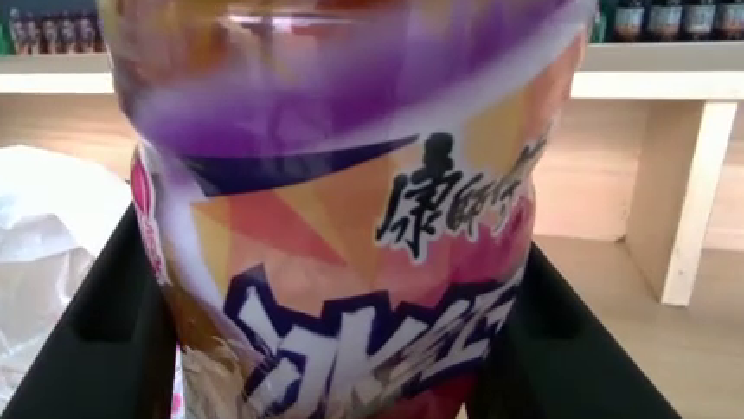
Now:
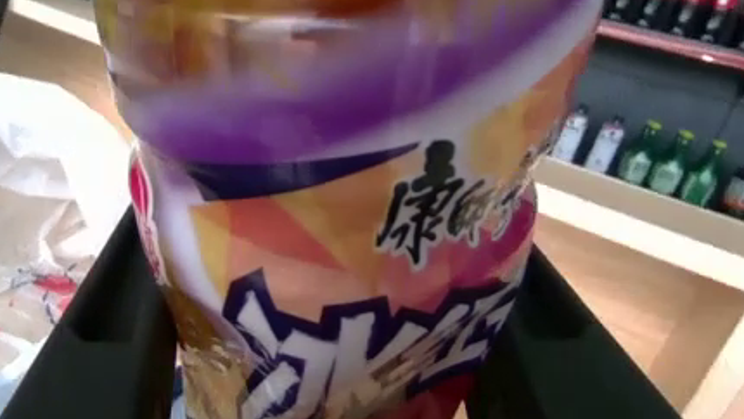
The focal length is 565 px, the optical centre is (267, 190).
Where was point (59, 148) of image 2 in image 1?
[49, 203]
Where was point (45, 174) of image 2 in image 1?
[38, 234]
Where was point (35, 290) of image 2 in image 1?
hidden
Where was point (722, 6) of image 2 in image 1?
out of view
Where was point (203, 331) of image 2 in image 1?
on the gripper
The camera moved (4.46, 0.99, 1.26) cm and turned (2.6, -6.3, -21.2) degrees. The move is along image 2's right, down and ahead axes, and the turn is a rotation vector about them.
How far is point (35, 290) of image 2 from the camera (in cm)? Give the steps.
Same point in image 1: hidden, so can't triangulate
Depth by eye ≈ 41.3 cm
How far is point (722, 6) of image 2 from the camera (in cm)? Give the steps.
Same point in image 1: out of view, so can't triangulate
Depth by eye ≈ 148.6 cm
